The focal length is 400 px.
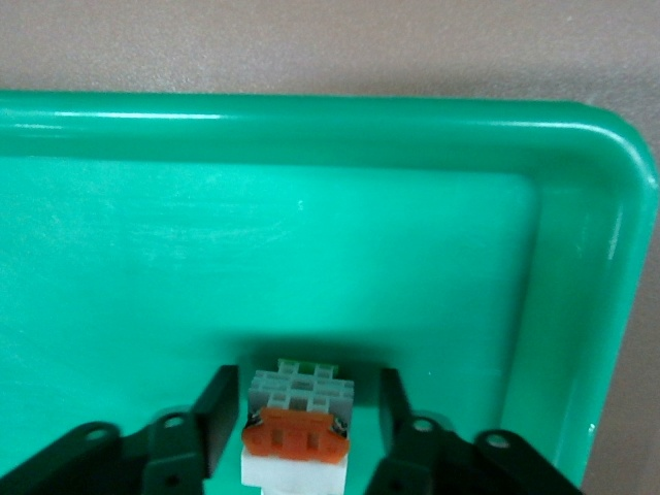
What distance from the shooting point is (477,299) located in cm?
14.7

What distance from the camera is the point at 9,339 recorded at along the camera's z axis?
0.16 m

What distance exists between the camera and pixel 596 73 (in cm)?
12.3

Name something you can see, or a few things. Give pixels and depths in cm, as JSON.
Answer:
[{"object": "tray floor", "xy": [310, 258], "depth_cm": 14.5}]

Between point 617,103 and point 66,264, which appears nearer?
point 617,103

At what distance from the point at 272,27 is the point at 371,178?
0.06m

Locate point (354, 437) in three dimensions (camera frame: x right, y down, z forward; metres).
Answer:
(0.009, 0.079, 0.170)

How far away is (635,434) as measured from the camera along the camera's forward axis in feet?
0.54

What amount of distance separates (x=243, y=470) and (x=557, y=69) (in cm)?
16.7

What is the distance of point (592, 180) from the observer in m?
0.11

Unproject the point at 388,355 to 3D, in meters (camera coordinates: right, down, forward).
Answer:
(0.022, 0.041, 0.157)

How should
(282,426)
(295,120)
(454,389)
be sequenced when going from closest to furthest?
1. (295,120)
2. (282,426)
3. (454,389)

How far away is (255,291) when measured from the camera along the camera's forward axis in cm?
15.1

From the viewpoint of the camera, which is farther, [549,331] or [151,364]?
[151,364]

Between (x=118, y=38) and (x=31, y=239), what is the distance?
80 millimetres

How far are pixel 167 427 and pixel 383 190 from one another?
0.10 meters

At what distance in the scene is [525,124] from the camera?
10.4cm

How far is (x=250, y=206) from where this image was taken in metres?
0.14
